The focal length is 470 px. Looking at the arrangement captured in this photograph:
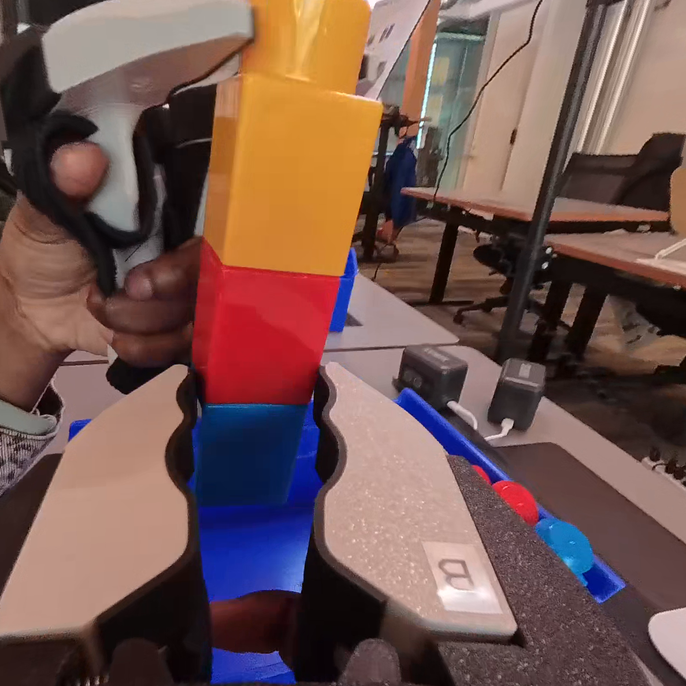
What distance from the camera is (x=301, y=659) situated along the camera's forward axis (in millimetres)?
200

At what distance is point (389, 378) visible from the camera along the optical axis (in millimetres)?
674

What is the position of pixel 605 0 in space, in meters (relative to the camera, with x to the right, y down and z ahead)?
(0.287, -0.381, 0.645)

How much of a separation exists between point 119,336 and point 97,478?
10.6cm

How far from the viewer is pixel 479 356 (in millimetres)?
783

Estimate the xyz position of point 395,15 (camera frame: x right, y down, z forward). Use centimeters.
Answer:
(9.5, -68.8, 113.0)

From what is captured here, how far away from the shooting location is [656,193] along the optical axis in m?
2.949

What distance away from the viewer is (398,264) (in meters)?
4.679

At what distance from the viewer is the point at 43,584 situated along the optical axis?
0.188 ft

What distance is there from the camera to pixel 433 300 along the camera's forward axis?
3559 millimetres

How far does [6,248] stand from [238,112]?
139mm

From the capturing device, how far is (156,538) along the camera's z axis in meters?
0.068

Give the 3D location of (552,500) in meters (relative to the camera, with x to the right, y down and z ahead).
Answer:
(0.194, 0.152, 0.465)

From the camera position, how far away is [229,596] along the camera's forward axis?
30.3 cm
